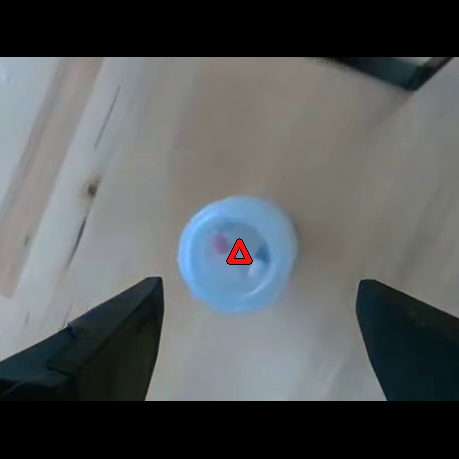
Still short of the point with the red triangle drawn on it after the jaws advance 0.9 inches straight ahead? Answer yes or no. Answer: Yes
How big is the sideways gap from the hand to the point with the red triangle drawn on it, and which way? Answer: Left: 0.3 inches
